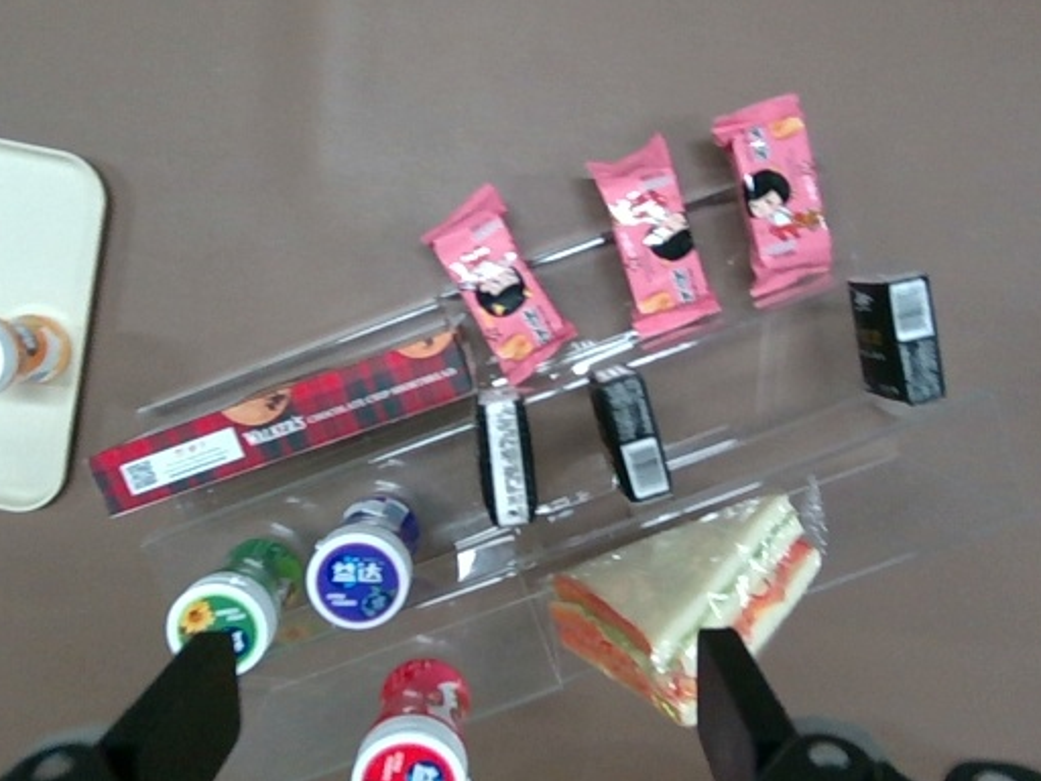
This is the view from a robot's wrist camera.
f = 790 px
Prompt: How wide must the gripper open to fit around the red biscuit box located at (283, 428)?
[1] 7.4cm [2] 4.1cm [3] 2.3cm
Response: 2

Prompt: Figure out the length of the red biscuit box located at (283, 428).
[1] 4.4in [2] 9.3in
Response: 2

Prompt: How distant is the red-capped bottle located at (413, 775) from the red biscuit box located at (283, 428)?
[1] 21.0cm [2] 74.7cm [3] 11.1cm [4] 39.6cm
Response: 1

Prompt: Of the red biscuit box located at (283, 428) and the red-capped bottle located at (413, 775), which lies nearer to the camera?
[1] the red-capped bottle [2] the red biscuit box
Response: 1

